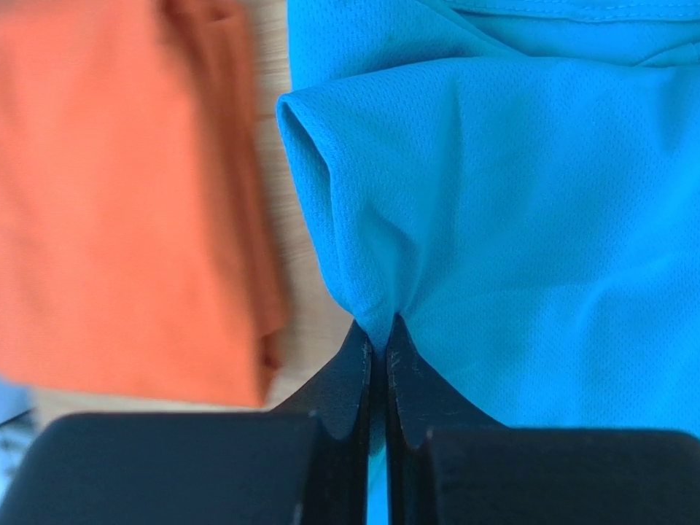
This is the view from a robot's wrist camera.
(1) I'd like to know the distance between the orange shirt @ (97, 197) and the teal shirt @ (589, 219).
Solution: That's roughly 215 millimetres.
(2) How much farther off is the orange shirt @ (97, 197) than the point at (304, 25)?
Solution: Roughly 107 millimetres.
(3) Give the 3D distance separating the point at (304, 25) and the point at (550, 266).
Solution: Around 112 millimetres, point to point.
(4) How far does the point at (446, 173) sit from the point at (163, 203)?
Solution: Somewhere around 134 millimetres.
(5) Let me know the depth of the point at (538, 124).
Solution: Somewhere near 147 millimetres.
(6) I'd like to know the distance between the point at (475, 383) and the point at (585, 329).
Solution: I'd say 45 millimetres.
